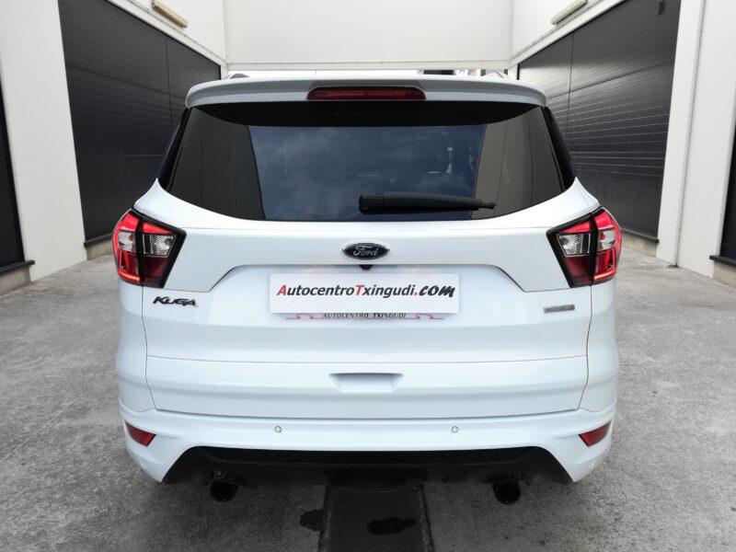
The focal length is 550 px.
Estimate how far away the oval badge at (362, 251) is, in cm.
151.2
